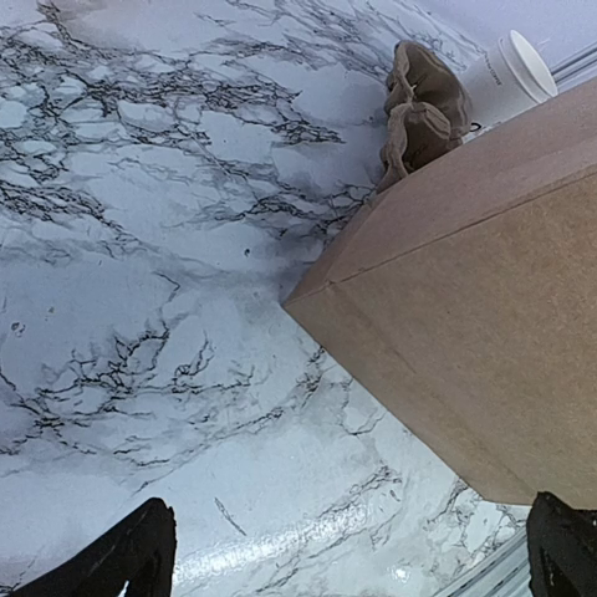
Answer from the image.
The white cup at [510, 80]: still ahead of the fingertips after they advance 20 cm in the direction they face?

yes

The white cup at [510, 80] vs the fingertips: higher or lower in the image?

higher

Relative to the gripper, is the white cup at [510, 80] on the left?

no

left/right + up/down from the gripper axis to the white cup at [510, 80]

right: 16.9 cm; up: 14.7 cm

